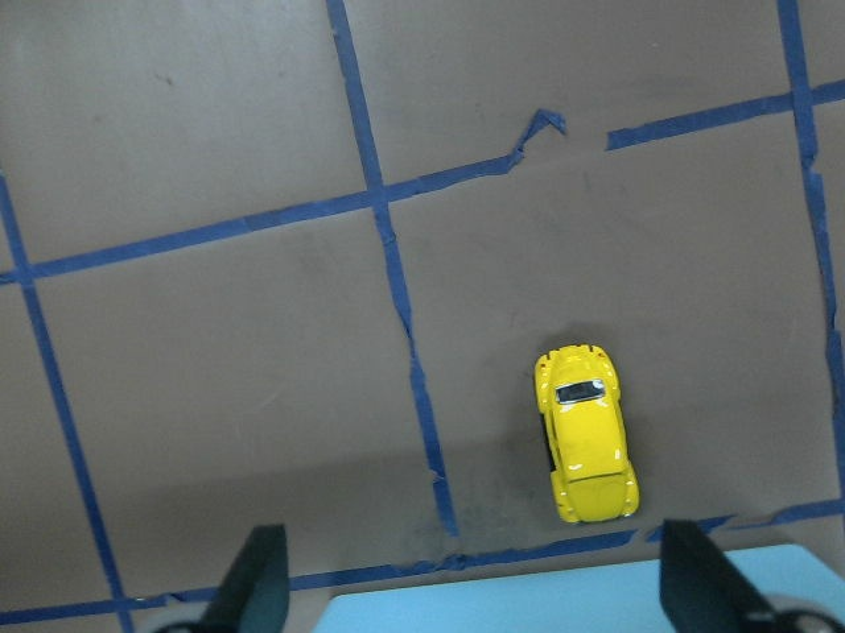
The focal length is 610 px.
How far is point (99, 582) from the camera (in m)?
0.427
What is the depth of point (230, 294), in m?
0.384
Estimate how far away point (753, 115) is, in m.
0.332
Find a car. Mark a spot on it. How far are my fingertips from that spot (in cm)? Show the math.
Where the fingertips would meet: at (471, 541), depth ≈ 16.0 cm
Car: at (594, 480), depth ≈ 33.7 cm
Forward = object depth - fingertip depth = 33.7 - 16.0 = 17.7 cm
Right of the fingertips ≈ 8.0 cm
Down from the fingertips ≈ 3.3 cm
Total distance = sqrt(forward^2 + right^2 + down^2) = sqrt(17.7^2 + 8.0^2 + 3.3^2) = 19.7 cm
